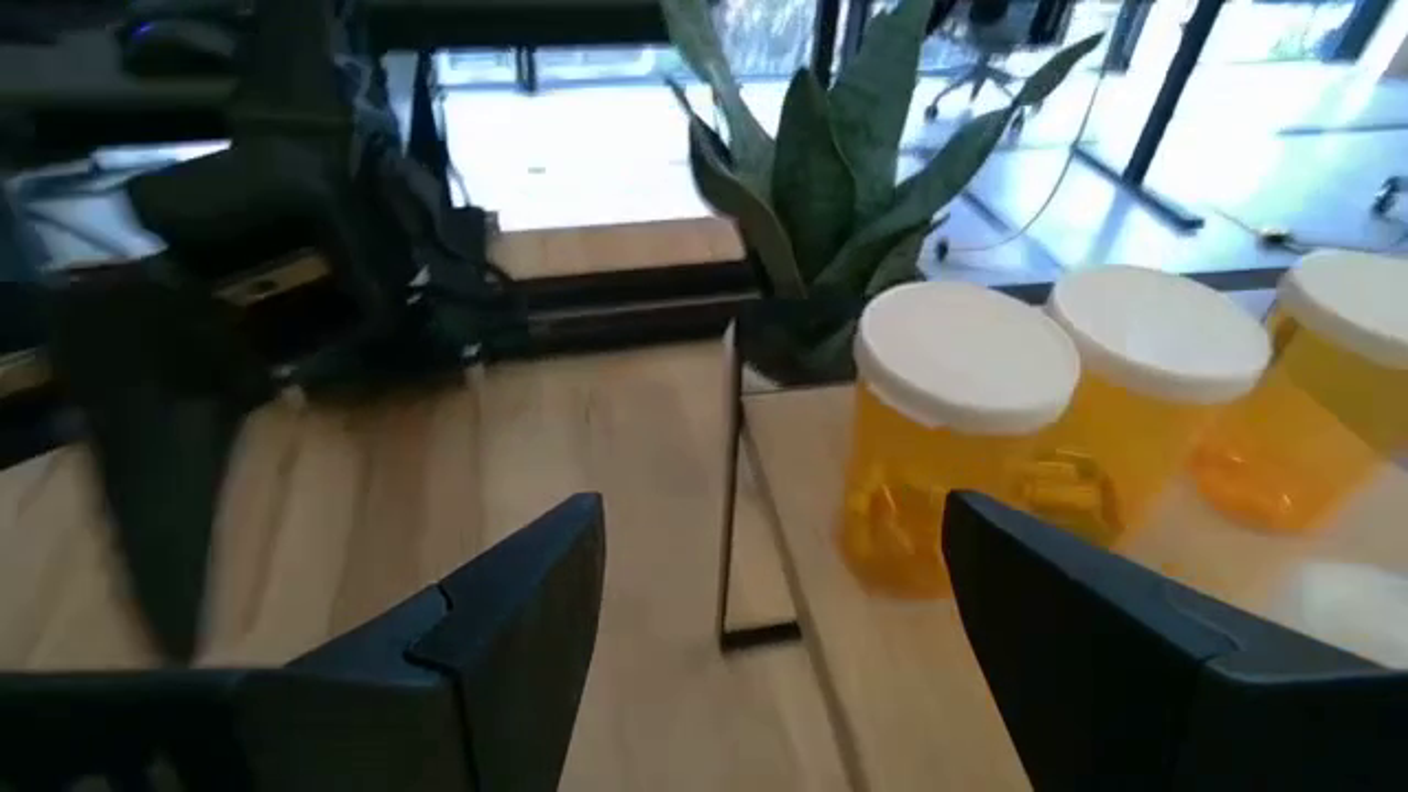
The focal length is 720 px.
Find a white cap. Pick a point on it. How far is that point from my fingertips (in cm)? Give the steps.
Where the fingertips would meet: at (786, 518), depth ≈ 10.9 cm
White cap: at (964, 359), depth ≈ 14.3 cm
Forward = object depth - fingertip depth = 14.3 - 10.9 = 3.4 cm
Right of the fingertips ≈ 3.9 cm
Down from the fingertips ≈ -2.6 cm
Straight-line distance = √(forward² + right² + down²) = √(3.4² + 3.9² + (-2.6)²) = 5.8 cm
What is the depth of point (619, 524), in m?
0.373
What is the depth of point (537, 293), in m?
0.502
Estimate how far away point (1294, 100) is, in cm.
367.3
